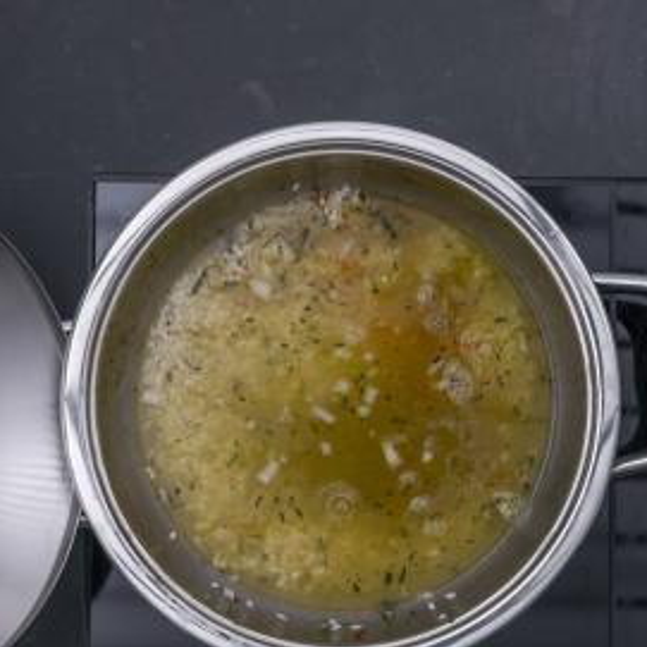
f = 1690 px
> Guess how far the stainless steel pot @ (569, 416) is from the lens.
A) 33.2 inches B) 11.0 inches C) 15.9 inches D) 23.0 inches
A) 33.2 inches
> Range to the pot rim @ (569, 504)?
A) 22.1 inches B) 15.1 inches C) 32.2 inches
C) 32.2 inches
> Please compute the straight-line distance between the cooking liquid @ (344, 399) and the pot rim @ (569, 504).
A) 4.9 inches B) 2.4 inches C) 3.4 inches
A) 4.9 inches
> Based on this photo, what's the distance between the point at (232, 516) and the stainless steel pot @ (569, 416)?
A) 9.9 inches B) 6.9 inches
B) 6.9 inches
